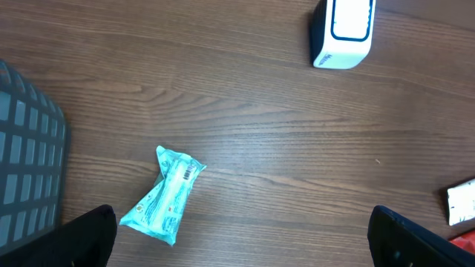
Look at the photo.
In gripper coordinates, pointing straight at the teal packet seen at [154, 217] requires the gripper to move down.
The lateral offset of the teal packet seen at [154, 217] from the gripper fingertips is 11.8 cm to the left.
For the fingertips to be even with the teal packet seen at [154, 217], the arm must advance 17.9 cm.
